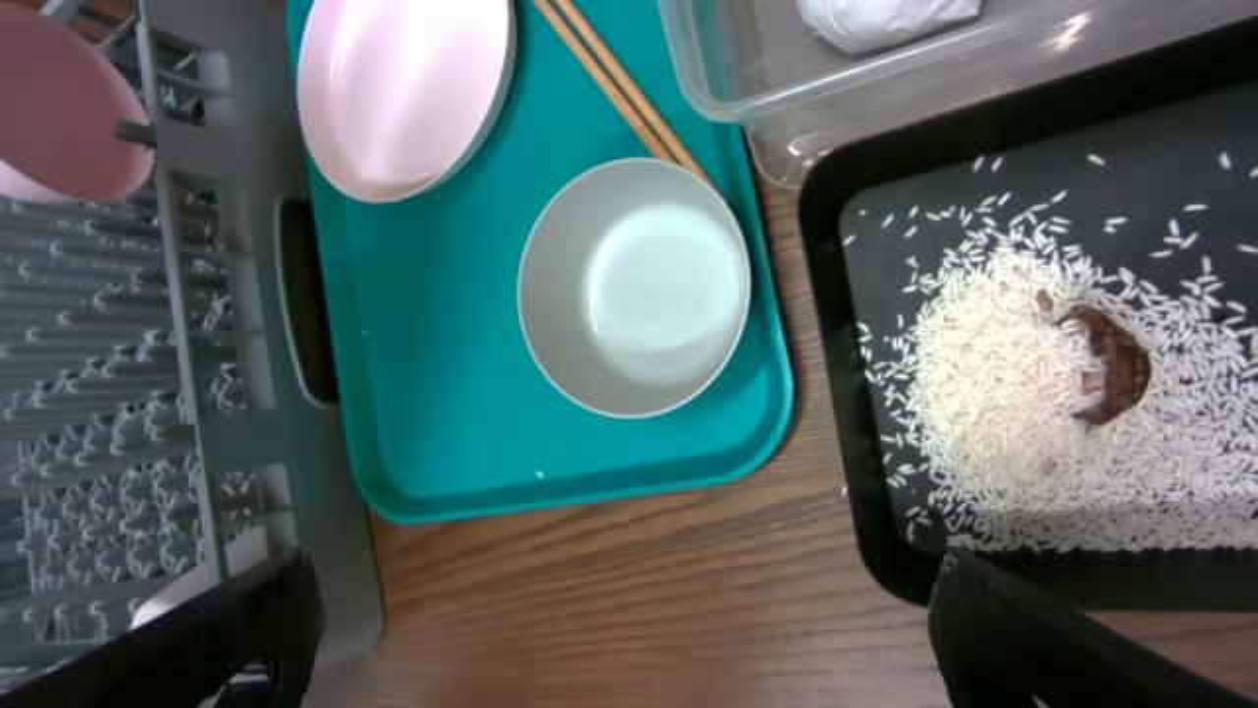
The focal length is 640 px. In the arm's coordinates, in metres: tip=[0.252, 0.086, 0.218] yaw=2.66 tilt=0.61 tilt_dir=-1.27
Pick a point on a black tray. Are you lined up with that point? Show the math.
Black tray: at (1203, 65)
Spot straight below the gripper: (836, 427)
Error right in the picture ≈ 0.123 m
Error up in the picture ≈ 0.134 m
Picture right, in the arm's axes = (cos(yaw), sin(yaw)) = (cos(2.66), sin(2.66)) = (-0.886, 0.463)
Picture up, in the arm's axes = (-sin(yaw), cos(yaw)) = (-0.463, -0.886)
Move = error right × picture right + error up × picture up = 0.123 × (-0.886, 0.463) + 0.134 × (-0.463, -0.886) = (-0.171, -0.062) m
Target = tip + move = (0.252, 0.086) + (-0.171, -0.062) = (0.081, 0.024) m
Length of the move = √((-0.171)² + (-0.062)²) = 0.182 m
Lined up (within 0.02 m)? 0.182 ≥ 0.02, so no
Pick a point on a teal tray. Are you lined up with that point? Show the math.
Teal tray: at (474, 443)
Spot straight below the gripper: (836, 427)
Error right in the picture ≈ -0.221 m
Error up in the picture ≈ -0.025 m
Picture right, in the arm's axes = (cos(yaw), sin(yaw)) = (cos(2.66), sin(2.66)) = (-0.886, 0.463)
Picture up, in the arm's axes = (-sin(yaw), cos(yaw)) = (-0.463, -0.886)
Move = error right × picture right + error up × picture up = -0.221 × (-0.886, 0.463) + (-0.025) × (-0.463, -0.886) = (0.207, -0.080) m
Target = tip + move = (0.252, 0.086) + (0.207, -0.080) = (0.459, 0.006) m
Length of the move = √(0.207² + (-0.080)²) = 0.222 m
Lined up (within 0.02 m)? 0.222 ≥ 0.02, so no
